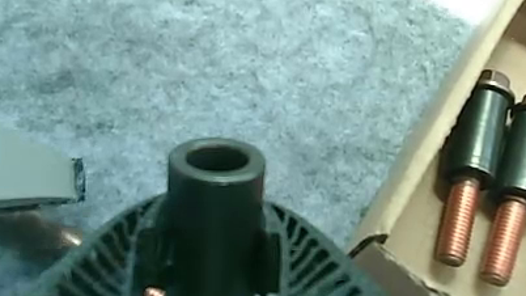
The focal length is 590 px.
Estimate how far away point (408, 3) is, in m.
0.259
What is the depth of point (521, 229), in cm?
20.1
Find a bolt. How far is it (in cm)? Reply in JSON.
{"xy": [474, 144], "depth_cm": 20.9}
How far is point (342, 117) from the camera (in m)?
0.227
